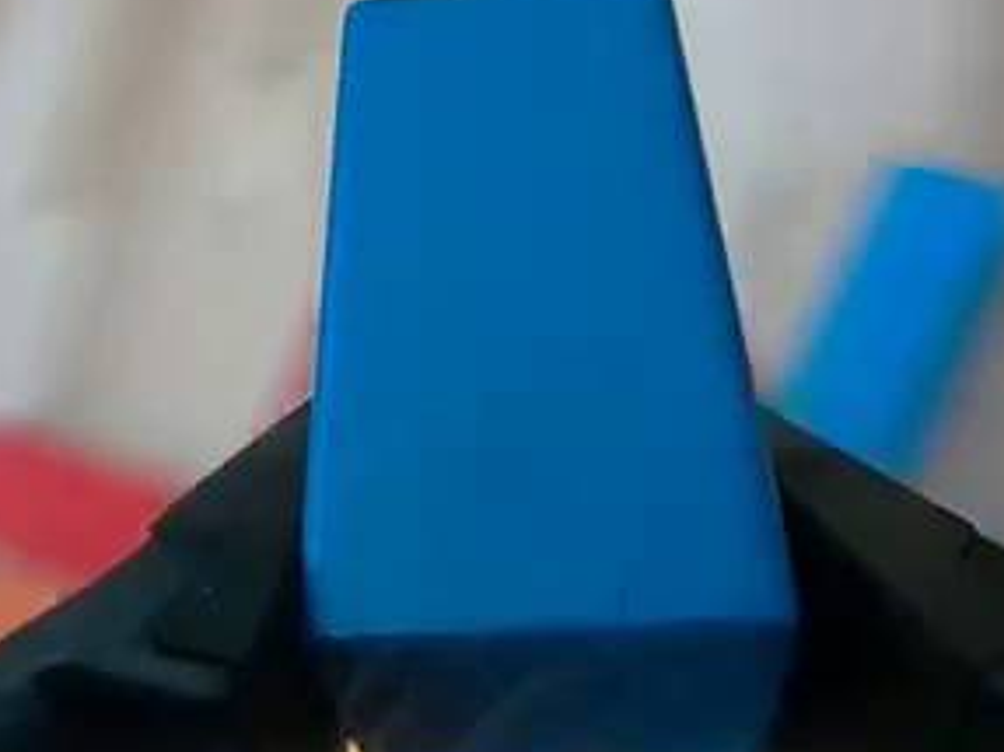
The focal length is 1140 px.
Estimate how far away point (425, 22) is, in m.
0.103
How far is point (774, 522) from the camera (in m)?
0.072
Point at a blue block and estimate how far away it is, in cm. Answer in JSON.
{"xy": [547, 582], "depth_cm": 6.9}
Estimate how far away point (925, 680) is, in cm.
6.3
